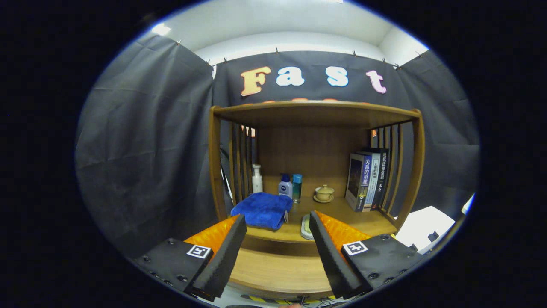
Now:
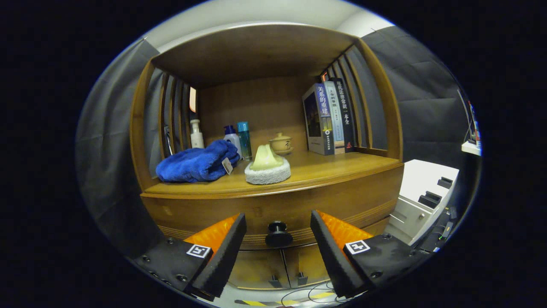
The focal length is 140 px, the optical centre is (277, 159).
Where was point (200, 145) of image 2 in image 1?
[260, 187]
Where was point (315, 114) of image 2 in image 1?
[357, 179]
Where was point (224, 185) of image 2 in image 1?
[286, 235]
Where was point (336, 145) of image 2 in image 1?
[364, 206]
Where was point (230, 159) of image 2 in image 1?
[287, 210]
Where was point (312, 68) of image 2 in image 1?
[365, 126]
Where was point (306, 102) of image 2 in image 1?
[352, 162]
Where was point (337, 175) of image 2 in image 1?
hidden
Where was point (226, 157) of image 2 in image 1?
[286, 210]
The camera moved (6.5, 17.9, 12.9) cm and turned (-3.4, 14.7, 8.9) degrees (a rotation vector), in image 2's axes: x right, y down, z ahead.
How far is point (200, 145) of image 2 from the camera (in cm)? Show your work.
In image 1: (260, 187)
Lens distortion: too large to triangulate
Depth by eye ≈ 43.9 cm
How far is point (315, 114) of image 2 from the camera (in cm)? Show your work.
In image 1: (357, 179)
Lens distortion: too large to triangulate
Depth by eye ≈ 40.9 cm
